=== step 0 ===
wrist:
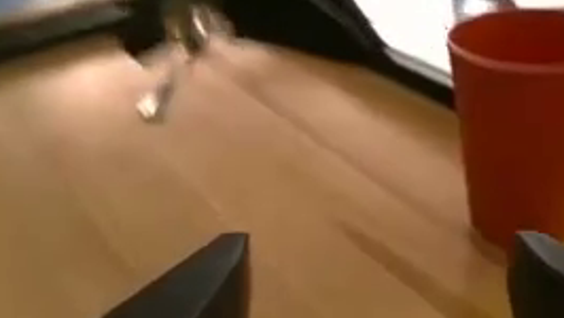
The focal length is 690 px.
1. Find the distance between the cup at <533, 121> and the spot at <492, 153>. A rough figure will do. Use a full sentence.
As the crow flies, the cup at <533, 121> to the spot at <492, 153> is 3 cm.
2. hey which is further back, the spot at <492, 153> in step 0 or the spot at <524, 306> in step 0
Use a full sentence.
Seen from the camera, of the spot at <492, 153> in step 0 and the spot at <524, 306> in step 0 the further one is the spot at <492, 153> in step 0.
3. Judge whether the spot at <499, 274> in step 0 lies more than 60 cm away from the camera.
no
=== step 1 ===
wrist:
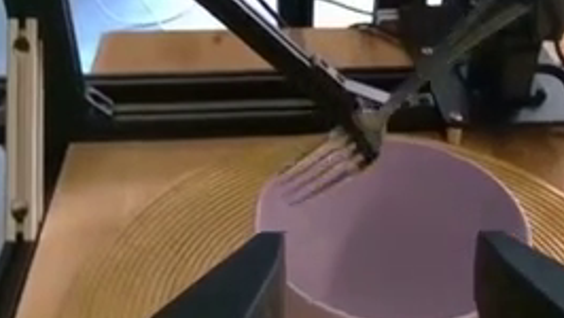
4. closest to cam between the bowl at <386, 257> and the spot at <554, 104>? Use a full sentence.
Of the bowl at <386, 257> and the spot at <554, 104>, the shallower in depth is the bowl at <386, 257>.
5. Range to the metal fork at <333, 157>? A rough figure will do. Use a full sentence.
The metal fork at <333, 157> lies at roughly 42 cm from the camera.
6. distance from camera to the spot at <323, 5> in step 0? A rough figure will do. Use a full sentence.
The distance between the lens and the spot at <323, 5> in step 0 is 34 cm.
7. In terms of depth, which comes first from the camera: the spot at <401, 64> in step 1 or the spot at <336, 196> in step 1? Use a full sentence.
Between the spot at <401, 64> in step 1 and the spot at <336, 196> in step 1, the one more in the foreground is the spot at <336, 196> in step 1.
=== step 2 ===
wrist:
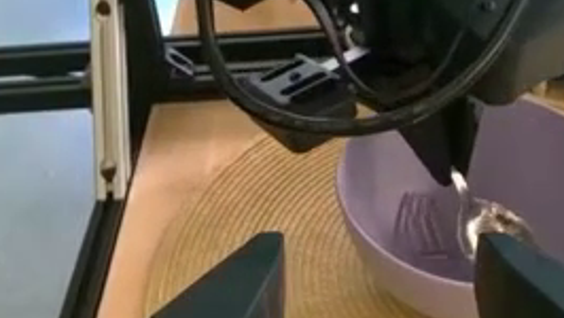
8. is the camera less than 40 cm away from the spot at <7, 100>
no
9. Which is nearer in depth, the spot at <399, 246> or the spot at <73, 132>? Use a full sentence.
The nearer to the camera, of the spot at <399, 246> and the spot at <73, 132>, is the spot at <399, 246>.
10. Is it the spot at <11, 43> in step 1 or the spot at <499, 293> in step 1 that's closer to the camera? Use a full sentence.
Of the spot at <11, 43> in step 1 and the spot at <499, 293> in step 1, the one in front from the camera's view is the spot at <499, 293> in step 1.
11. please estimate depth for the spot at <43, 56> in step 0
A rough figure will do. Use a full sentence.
The estimated depth of the spot at <43, 56> in step 0 from the camera is 66 cm.
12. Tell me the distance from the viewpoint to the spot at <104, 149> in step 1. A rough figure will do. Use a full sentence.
The spot at <104, 149> in step 1 appears at a camera distance of 54 cm.
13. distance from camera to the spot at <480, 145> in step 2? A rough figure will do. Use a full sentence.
The spot at <480, 145> in step 2 has a depth from the camera of 41 cm.
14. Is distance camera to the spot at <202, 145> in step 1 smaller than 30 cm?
no
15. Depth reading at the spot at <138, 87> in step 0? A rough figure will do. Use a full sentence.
In camera coordinates, the spot at <138, 87> in step 0 has a depth of 57 cm.
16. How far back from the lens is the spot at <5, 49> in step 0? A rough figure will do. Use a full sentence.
The depth of the spot at <5, 49> in step 0 is 65 cm.
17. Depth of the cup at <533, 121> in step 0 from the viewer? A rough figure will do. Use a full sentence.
The distance from the camera to the cup at <533, 121> in step 0 is 29 cm.
